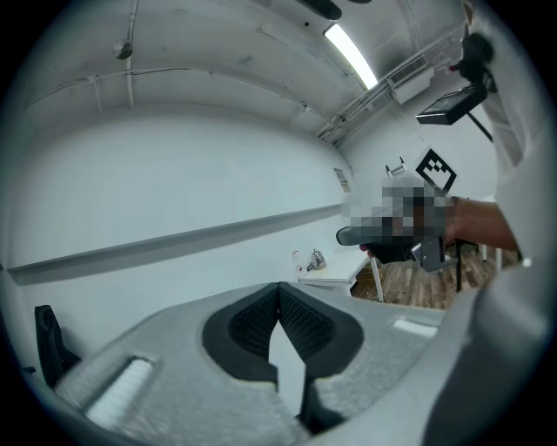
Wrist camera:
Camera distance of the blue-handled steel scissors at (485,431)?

I'd need a view that shows the blue-handled steel scissors, and this one doesn't.

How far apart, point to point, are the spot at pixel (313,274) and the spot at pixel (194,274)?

1.11 m

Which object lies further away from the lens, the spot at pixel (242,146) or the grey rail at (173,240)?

The spot at pixel (242,146)

